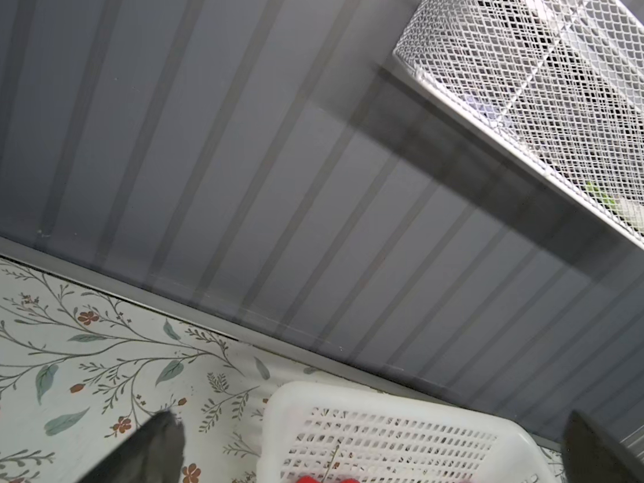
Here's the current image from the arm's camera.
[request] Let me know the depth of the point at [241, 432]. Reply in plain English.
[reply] About 41.0 cm.
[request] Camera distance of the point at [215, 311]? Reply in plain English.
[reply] It's 52.3 cm away.
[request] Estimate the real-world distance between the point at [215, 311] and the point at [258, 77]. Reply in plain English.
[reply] Straight line: 28.5 cm.
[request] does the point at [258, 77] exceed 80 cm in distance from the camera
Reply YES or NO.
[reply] NO.
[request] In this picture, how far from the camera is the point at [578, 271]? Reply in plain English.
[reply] Roughly 49.3 cm from the viewpoint.
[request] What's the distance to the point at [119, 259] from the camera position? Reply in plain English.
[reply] The point at [119, 259] sits about 47.9 cm away.
